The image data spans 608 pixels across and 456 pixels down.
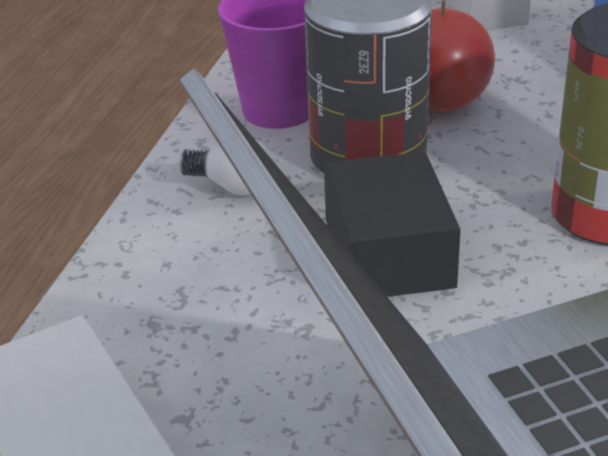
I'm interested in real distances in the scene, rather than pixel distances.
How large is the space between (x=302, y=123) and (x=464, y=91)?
11.0 cm

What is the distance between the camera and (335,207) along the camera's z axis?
1.968 ft

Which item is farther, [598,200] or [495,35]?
[495,35]

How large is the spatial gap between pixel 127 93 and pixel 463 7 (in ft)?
4.626

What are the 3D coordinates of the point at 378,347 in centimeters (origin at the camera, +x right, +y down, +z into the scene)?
(1.9, 3.1, 28.7)

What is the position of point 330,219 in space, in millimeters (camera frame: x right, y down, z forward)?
(15, -5, 625)

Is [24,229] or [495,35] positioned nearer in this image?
[495,35]

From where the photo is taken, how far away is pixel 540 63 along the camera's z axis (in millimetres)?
800

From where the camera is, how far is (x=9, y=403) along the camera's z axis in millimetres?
485

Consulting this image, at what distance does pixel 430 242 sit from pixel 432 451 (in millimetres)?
320

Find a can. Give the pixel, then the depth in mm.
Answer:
(367, 77), 630 mm

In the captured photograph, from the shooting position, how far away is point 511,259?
0.616 meters

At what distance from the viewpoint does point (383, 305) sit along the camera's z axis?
1.385 feet

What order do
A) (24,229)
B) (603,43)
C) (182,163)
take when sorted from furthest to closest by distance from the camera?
(24,229)
(182,163)
(603,43)

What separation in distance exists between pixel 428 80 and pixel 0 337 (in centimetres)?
110.0

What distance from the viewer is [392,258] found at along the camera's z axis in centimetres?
57.7

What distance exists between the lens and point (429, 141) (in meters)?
0.719

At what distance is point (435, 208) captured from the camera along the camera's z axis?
58.6cm
